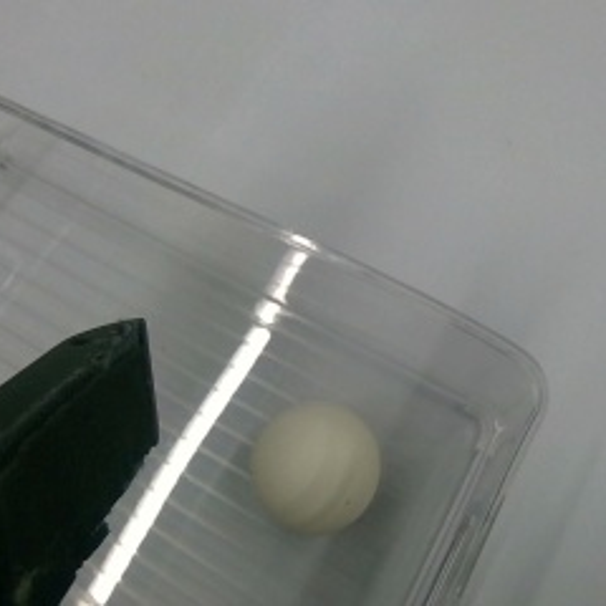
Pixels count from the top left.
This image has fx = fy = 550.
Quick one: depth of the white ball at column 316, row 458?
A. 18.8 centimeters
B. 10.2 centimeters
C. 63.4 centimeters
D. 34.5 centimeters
A.
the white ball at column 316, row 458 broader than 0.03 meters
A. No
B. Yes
B.
